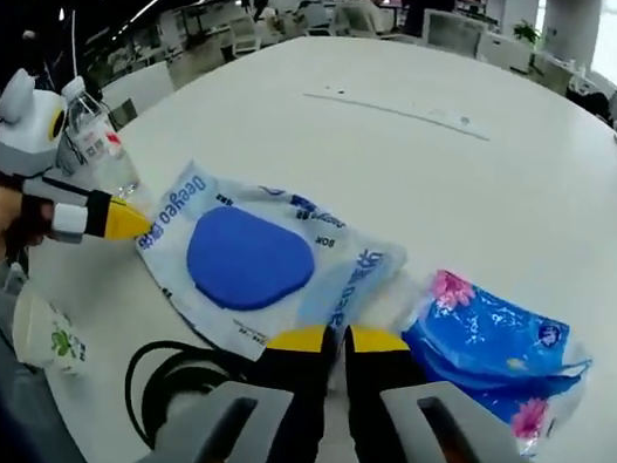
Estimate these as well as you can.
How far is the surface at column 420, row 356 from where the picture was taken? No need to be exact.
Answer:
0.10 m
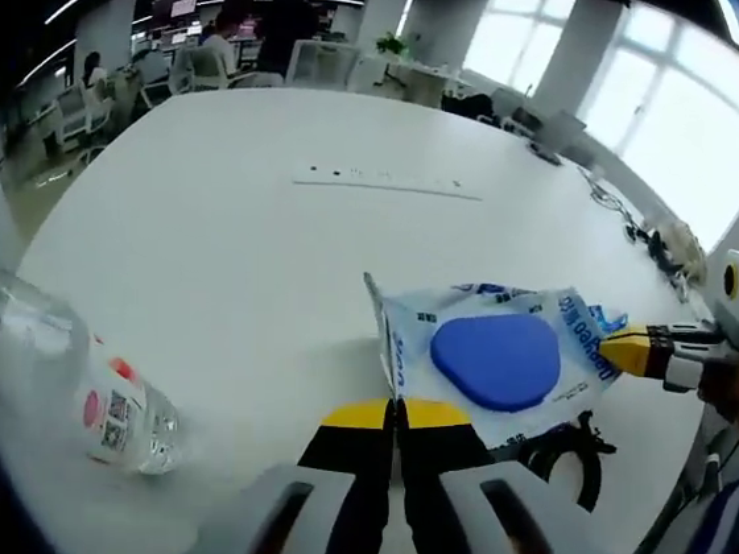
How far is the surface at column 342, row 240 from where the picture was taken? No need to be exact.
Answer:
0.28 m
